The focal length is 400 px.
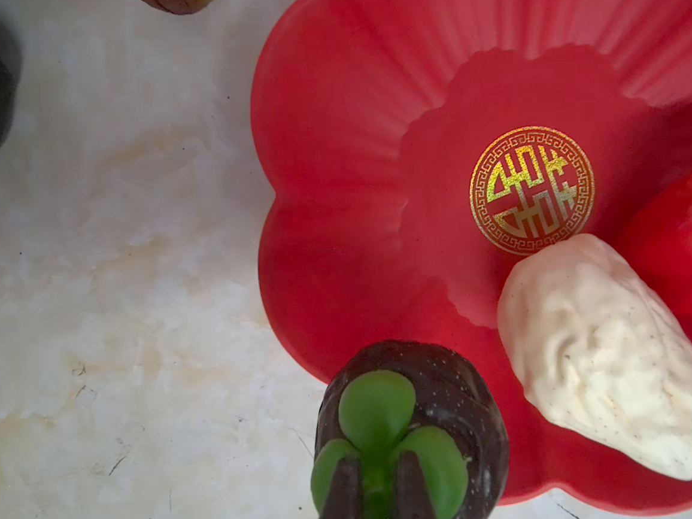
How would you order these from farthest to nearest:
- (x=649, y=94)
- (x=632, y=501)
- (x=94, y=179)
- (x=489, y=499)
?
(x=94, y=179) > (x=649, y=94) > (x=632, y=501) > (x=489, y=499)

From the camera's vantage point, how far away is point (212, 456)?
24.5 cm

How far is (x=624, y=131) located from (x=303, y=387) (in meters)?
0.206

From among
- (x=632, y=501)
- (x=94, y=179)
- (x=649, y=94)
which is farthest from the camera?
(x=94, y=179)

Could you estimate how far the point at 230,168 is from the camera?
0.726 feet

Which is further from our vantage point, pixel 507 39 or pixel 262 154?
pixel 507 39

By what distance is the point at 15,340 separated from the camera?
0.849 feet

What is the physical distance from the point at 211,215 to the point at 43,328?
0.420 ft

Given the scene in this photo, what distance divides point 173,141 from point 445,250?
157mm

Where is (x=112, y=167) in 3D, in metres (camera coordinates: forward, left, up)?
(0.234, 0.130, 0.049)

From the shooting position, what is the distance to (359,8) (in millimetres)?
162

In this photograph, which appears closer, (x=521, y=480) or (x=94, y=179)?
(x=521, y=480)

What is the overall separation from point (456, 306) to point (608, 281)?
0.257 ft

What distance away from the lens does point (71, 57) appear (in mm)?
230

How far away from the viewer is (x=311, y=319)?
0.179m

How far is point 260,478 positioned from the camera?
0.242m

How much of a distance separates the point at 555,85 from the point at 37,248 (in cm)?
29.9

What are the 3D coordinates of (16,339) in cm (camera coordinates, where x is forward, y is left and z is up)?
(25.9, 20.0, -4.5)

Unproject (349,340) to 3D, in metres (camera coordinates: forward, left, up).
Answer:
(0.183, -0.002, -0.034)

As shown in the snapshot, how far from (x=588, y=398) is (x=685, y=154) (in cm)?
12.4

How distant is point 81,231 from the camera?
24.2 cm

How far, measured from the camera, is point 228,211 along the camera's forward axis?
22.5 centimetres
